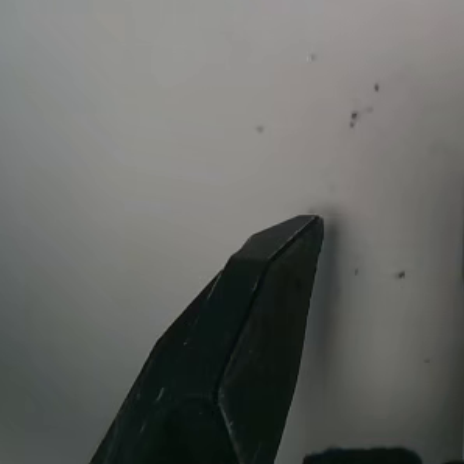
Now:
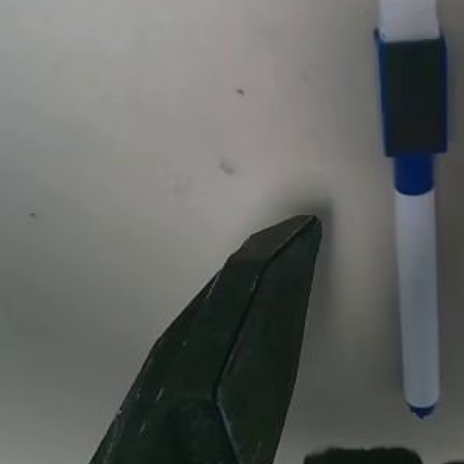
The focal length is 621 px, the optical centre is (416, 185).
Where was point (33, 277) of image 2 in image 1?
[409, 411]
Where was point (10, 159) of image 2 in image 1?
[425, 310]
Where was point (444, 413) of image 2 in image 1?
out of view
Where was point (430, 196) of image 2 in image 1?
out of view
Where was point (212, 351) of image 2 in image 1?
on the gripper
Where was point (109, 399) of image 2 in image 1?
out of view
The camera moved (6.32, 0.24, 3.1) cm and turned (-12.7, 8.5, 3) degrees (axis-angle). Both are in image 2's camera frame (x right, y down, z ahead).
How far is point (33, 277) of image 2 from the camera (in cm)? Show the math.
In image 1: (409, 411)
Lens distortion: too large to triangulate
Estimated depth: about 14.1 cm
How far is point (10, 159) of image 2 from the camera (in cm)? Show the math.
In image 1: (425, 310)
Lens distortion: too large to triangulate
Estimated depth: about 12.6 cm
